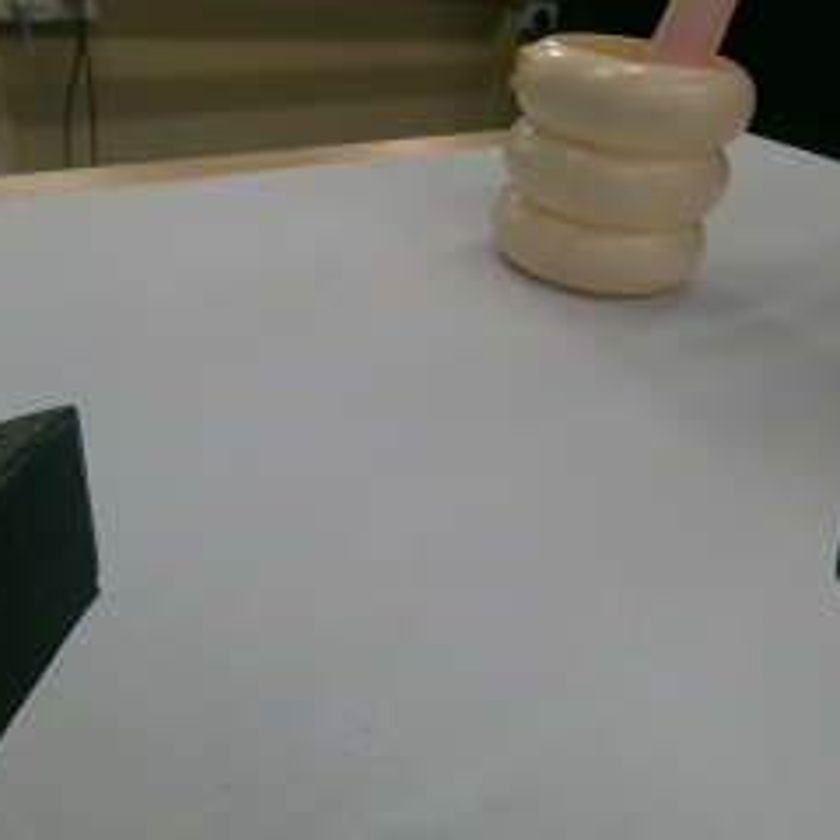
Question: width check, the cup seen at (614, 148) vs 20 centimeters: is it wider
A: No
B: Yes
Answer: A

